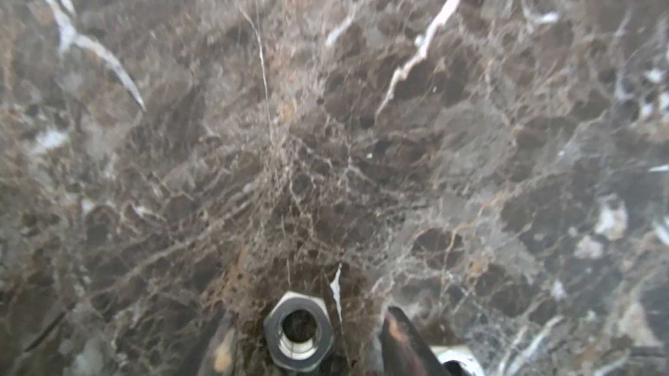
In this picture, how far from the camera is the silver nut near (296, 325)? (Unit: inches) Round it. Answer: 4
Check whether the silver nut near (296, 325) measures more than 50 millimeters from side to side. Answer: No.
